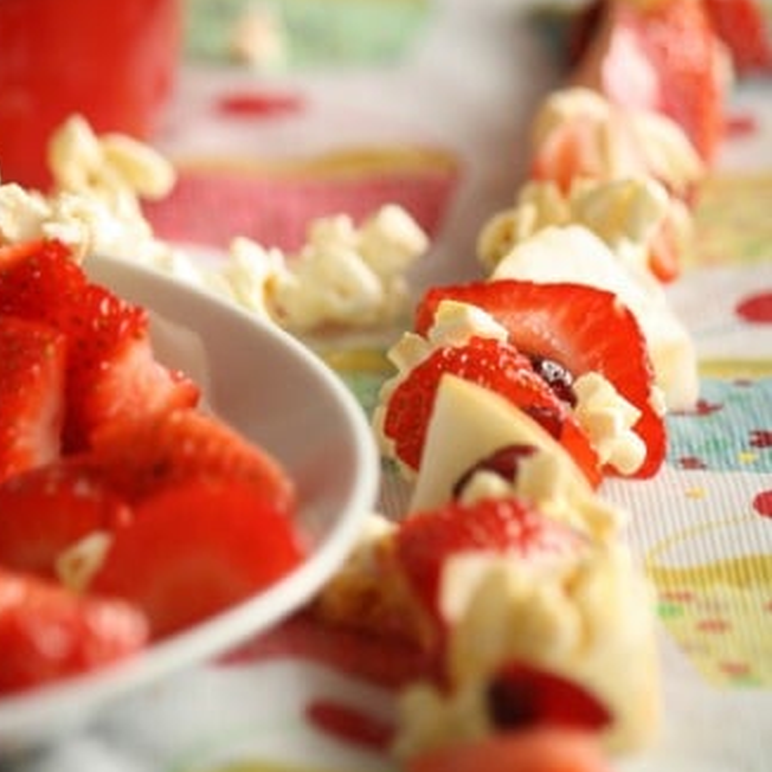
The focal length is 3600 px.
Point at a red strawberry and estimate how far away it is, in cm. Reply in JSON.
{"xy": [569, 339], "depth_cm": 45.7}
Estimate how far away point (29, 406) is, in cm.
41.4
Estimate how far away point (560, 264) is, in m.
0.476
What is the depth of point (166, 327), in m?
0.450
